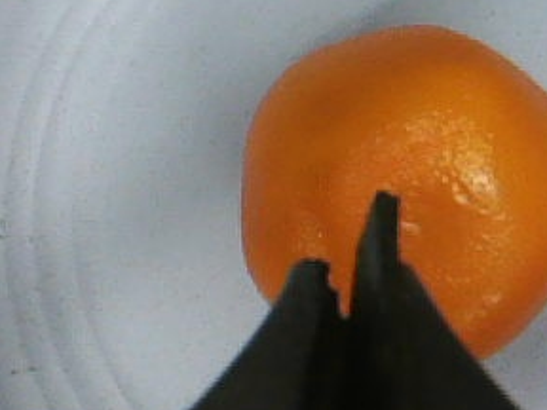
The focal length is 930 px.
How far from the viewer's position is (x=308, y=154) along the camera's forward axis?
0.178 metres

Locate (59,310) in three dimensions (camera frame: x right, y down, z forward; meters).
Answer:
(-0.053, 0.026, 0.246)

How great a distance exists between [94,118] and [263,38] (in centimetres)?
4.8

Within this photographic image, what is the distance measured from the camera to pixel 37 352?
240mm

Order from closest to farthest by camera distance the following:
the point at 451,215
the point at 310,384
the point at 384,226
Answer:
the point at 310,384 < the point at 384,226 < the point at 451,215

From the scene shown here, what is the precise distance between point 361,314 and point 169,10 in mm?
142

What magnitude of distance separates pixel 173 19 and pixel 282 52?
0.095ft

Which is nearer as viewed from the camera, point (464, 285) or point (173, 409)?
point (464, 285)

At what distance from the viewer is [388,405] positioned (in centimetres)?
9.2

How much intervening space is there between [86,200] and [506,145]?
0.116 meters

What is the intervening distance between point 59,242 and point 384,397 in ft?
0.539

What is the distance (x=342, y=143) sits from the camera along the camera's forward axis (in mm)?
175

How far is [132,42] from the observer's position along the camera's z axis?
24.1cm

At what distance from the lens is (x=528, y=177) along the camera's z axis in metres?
0.172

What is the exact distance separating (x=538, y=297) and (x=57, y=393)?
12.1 cm

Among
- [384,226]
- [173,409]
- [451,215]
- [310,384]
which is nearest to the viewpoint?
[310,384]

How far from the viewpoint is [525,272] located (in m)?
0.175

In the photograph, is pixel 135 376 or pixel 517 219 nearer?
pixel 517 219

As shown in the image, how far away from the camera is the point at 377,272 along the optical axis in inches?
4.61

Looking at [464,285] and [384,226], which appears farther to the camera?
[464,285]

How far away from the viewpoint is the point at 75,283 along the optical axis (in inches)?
9.69

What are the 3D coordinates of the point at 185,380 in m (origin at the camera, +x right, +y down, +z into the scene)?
(-0.022, 0.043, 0.241)

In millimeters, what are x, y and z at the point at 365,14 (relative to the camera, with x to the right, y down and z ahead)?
(24, -50, 241)
